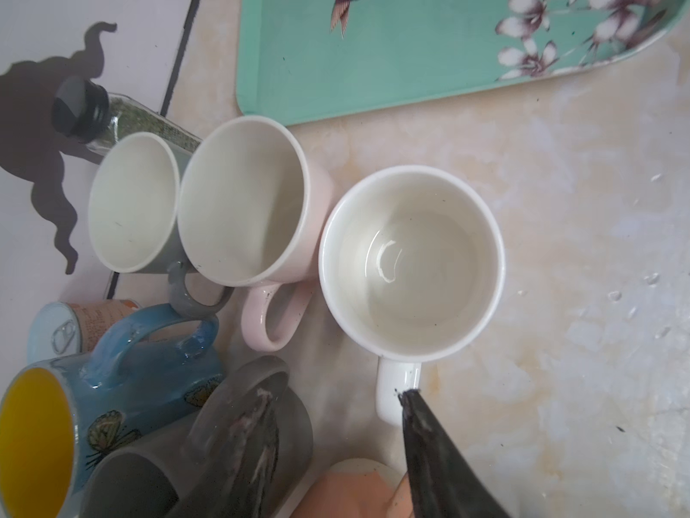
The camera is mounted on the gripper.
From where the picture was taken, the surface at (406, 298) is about 21.2cm away.
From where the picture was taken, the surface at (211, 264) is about 15.1cm away.
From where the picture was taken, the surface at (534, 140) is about 19.2cm away.
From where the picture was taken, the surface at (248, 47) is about 26.4cm away.
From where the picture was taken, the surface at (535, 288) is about 18.7cm away.
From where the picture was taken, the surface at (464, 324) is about 12.5cm away.
